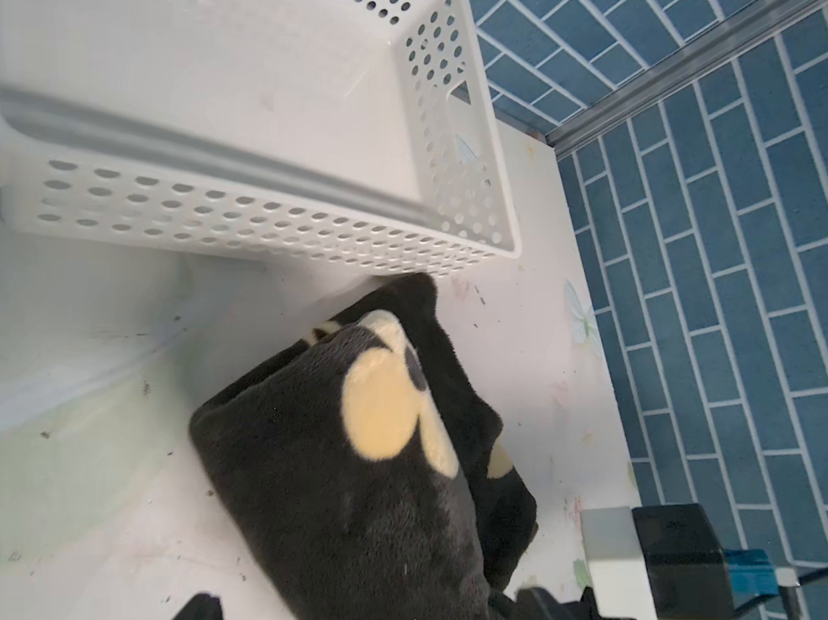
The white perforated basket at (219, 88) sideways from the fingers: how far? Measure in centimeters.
left: 10.3
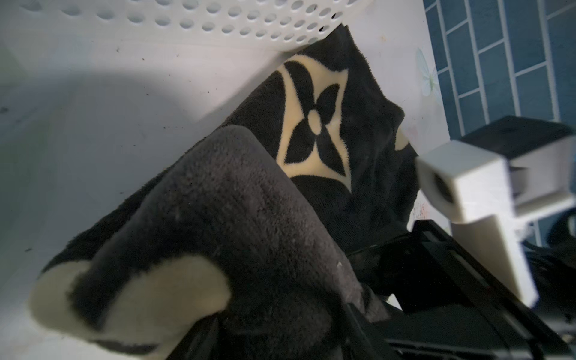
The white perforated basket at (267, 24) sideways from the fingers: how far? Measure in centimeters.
left: 1.2
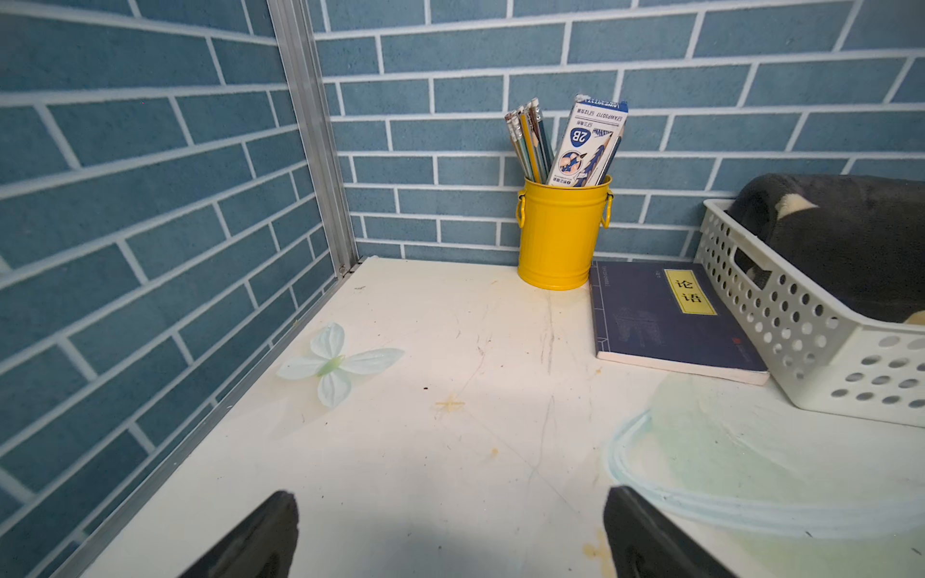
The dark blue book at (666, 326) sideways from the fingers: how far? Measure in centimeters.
right: 21.3
